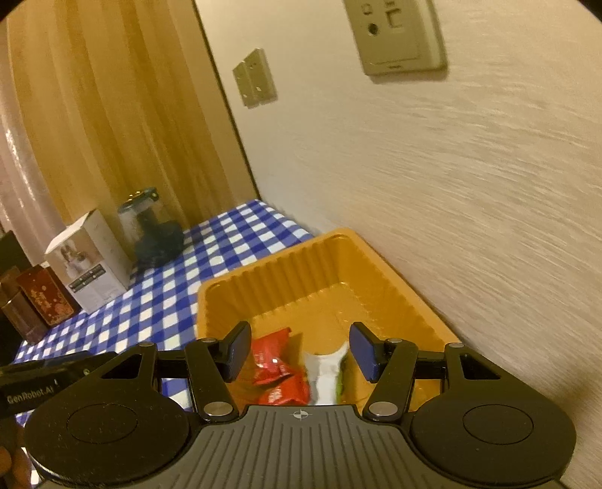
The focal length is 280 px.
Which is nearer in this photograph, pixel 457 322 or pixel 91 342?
pixel 457 322

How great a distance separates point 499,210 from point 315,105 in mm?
239

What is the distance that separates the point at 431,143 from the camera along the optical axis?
187 mm

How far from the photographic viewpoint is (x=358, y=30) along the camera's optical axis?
6.69 inches

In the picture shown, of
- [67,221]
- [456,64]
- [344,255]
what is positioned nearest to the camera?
[456,64]

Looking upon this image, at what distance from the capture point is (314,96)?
29.2 cm

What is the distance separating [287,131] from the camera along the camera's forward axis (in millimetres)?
406

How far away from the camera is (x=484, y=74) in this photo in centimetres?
11.4

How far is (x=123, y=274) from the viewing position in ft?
1.840

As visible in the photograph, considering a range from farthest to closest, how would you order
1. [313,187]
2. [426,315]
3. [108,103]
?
[108,103]
[313,187]
[426,315]

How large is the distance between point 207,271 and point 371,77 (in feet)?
1.402

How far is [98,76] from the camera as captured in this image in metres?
0.427

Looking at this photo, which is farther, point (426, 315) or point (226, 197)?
point (226, 197)

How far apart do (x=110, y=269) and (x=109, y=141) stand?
0.303 metres

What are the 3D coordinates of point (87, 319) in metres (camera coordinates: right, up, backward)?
(-0.492, -0.138, -0.506)

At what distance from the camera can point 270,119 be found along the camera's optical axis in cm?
44.1

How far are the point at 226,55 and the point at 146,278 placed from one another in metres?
0.518

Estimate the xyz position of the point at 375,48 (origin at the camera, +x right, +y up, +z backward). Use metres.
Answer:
(0.059, 0.165, -0.169)

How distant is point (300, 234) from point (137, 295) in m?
0.364

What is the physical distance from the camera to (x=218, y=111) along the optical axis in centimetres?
60.8

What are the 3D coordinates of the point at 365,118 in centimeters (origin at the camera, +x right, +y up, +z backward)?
(6.3, 13.5, -24.0)

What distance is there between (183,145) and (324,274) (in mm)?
493

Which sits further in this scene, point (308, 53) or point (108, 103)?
point (108, 103)
